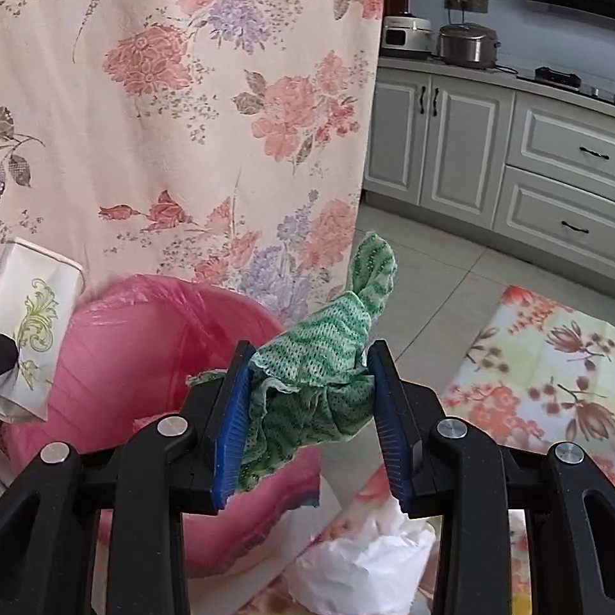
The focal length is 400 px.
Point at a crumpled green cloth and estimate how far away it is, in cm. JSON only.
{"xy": [320, 378], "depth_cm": 10.5}
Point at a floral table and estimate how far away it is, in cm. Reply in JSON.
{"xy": [596, 385], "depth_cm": 31.9}
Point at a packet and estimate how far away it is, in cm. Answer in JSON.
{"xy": [29, 321], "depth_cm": 16.5}
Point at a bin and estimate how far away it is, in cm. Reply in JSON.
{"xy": [141, 359], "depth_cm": 37.7}
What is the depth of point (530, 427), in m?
0.293
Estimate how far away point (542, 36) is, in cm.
150.4
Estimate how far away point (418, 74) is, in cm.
157.3
